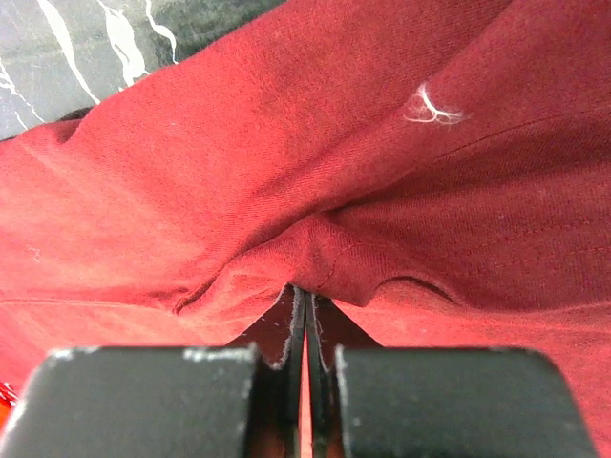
The point at (217, 316) appears at a camera distance of 18.6 centimetres.
Relative to the camera, the point at (523, 142) sits at a depth of 9.8 centimetres.
Looking through the camera, the point at (341, 178) is about 11.7 centimetres away.
The point at (127, 128) is at a depth of 12.9 centimetres.
As far as I can tell, the point at (219, 101) is 11.6 centimetres from the camera.
The camera is separated from the point at (459, 164) by 10.8 centimetres.
